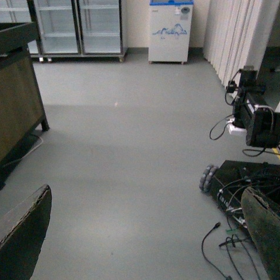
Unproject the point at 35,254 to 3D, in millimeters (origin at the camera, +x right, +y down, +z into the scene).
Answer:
(-39, 42, 83)

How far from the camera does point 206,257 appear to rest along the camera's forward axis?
876 mm

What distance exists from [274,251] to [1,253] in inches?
3.53

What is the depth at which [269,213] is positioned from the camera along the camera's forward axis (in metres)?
0.08

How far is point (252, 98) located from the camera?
3.046ft

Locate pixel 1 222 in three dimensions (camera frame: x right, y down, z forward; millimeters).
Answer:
(-45, 27, 72)

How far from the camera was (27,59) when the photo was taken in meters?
1.45

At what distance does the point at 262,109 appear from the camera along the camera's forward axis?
82.6 centimetres

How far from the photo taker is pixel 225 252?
2.929 feet

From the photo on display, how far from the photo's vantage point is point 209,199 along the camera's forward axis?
3.718ft

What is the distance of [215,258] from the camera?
87.3 cm

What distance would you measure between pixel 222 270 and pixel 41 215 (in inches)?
36.69

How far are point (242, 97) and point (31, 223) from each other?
3.522 ft

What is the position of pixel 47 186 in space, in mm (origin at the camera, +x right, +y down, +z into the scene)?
(-40, 20, 98)

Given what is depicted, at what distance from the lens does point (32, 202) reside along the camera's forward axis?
82mm
